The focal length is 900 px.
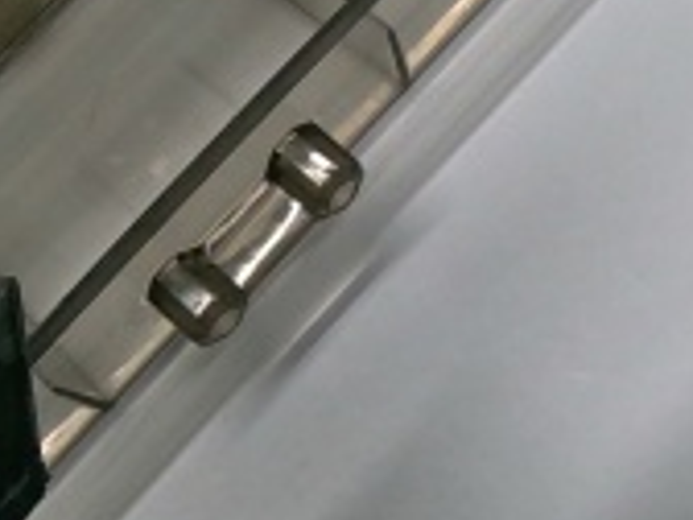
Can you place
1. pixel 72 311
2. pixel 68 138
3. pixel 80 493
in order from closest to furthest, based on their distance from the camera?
pixel 72 311 < pixel 80 493 < pixel 68 138

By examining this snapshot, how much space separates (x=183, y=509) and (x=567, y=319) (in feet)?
0.213

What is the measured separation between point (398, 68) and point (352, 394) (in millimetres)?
51

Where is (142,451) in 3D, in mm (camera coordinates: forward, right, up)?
(142, -32, -30)

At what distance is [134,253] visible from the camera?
122mm

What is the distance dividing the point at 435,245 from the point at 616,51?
4.3cm

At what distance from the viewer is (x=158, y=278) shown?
129 millimetres

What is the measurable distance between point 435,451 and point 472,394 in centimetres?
1.0

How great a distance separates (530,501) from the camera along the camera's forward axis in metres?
0.125

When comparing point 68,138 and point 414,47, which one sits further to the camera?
point 68,138

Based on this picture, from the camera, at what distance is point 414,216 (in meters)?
0.143

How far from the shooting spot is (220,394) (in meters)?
0.142

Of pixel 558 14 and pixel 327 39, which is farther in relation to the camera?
pixel 558 14

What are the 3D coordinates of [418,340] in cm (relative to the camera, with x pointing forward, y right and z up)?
(13.7, 1.1, -1.2)

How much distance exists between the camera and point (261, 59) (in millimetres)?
160

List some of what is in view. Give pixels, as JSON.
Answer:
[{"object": "small clear bar handle", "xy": [257, 229]}]

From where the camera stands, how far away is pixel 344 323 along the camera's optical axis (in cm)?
14.1

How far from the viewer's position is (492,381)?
132mm
